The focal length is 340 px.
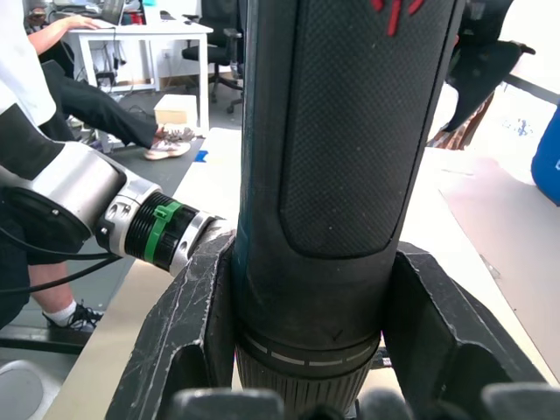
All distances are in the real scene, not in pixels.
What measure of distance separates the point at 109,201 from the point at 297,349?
234 mm

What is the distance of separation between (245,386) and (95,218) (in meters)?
0.215

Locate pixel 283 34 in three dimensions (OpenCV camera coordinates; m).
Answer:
(0.000, -0.026, 0.053)

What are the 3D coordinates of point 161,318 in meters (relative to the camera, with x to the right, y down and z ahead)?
(-0.022, 0.021, 0.062)

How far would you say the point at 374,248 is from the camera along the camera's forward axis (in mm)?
66

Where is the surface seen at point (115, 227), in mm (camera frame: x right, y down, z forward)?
(-124, 17, 254)

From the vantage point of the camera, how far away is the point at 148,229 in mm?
254

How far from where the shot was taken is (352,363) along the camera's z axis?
0.257 ft

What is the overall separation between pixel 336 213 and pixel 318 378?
4.1cm

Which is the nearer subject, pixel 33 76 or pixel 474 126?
pixel 33 76

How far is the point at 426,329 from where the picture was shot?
64 millimetres

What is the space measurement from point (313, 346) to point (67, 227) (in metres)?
0.236

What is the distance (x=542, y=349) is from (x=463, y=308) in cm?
33.8

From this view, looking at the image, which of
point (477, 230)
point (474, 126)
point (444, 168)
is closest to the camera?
point (477, 230)

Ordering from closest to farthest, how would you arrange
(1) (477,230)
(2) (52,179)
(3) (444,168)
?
(2) (52,179) → (1) (477,230) → (3) (444,168)

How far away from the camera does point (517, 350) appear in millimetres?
57

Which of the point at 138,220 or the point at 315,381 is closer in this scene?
the point at 315,381

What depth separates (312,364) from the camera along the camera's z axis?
0.076m

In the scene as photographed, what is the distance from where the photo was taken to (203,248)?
83 mm

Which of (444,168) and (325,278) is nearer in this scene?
(325,278)

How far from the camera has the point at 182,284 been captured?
0.228 ft

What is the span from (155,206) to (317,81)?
0.764 feet

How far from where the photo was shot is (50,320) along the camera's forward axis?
1.044 metres
